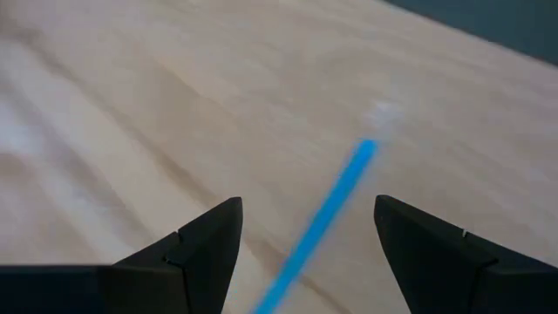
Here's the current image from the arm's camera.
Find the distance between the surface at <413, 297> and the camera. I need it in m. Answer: 0.080
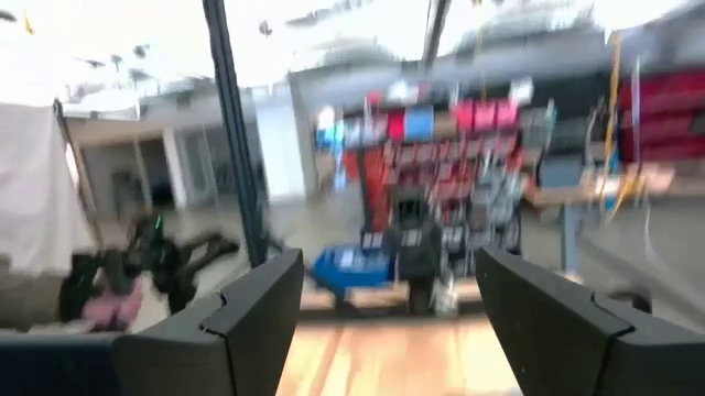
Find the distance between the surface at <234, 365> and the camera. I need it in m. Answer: 0.061
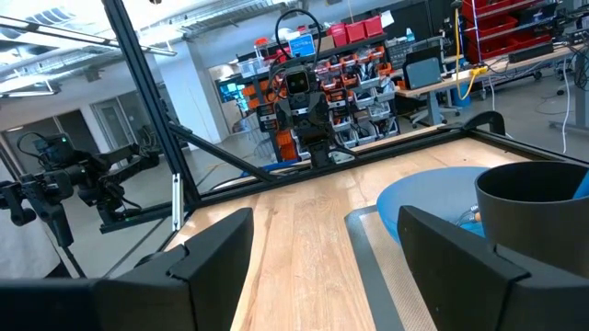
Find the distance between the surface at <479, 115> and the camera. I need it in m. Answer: 0.718
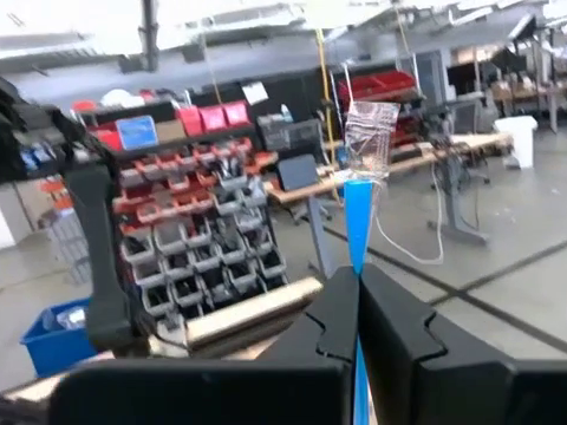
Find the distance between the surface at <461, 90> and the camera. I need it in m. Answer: 5.266
